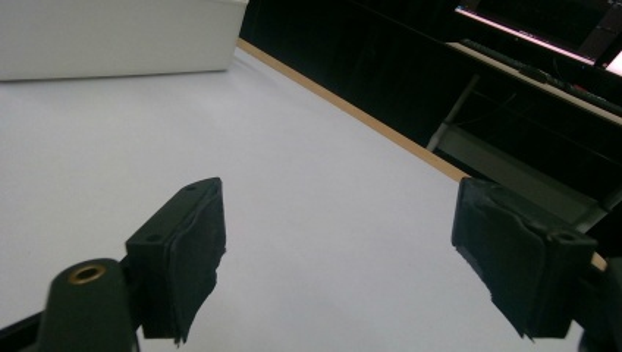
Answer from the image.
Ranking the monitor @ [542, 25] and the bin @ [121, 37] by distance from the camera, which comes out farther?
the monitor
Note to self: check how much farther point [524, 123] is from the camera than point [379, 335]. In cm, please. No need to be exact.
143 centimeters
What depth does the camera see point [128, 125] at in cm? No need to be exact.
28 centimeters
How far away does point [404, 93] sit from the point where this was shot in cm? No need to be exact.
201 centimeters
